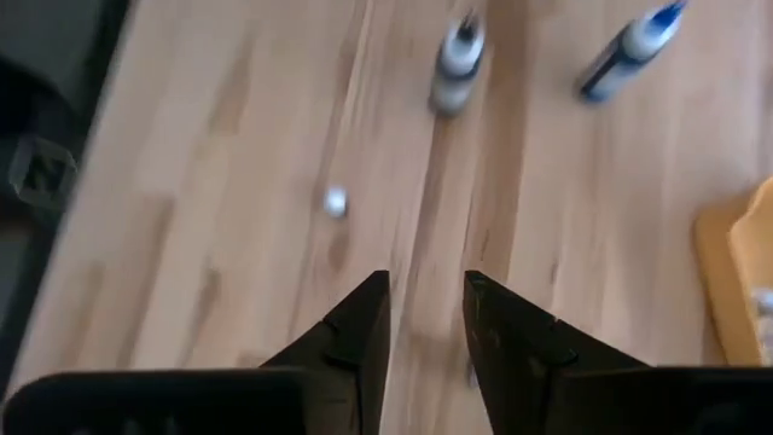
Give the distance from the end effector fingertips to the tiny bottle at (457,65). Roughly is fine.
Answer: My estimate: 23 cm.
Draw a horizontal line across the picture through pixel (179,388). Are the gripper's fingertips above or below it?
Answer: In the picture, the gripper's fingertips are above pixel (179,388).
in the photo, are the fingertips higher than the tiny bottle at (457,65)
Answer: No.
